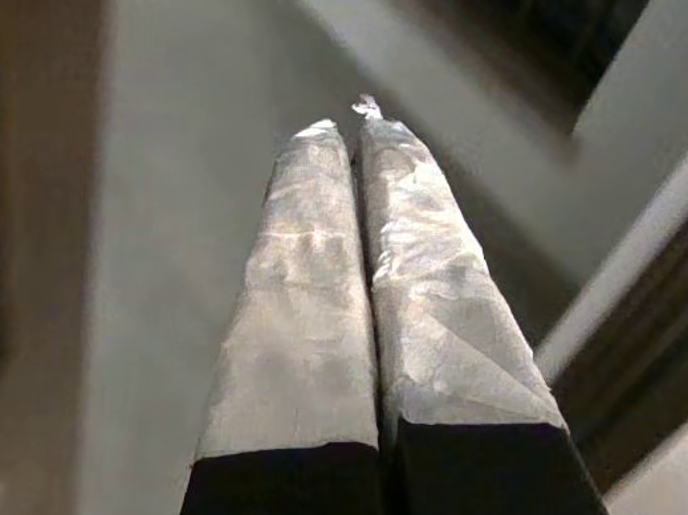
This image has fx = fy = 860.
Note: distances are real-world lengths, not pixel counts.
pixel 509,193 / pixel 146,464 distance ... 0.8 meters
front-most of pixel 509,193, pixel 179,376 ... Pixel 179,376
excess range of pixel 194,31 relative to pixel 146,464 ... 0.6 meters
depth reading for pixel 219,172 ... 1.6 meters
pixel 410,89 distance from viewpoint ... 1.6 meters
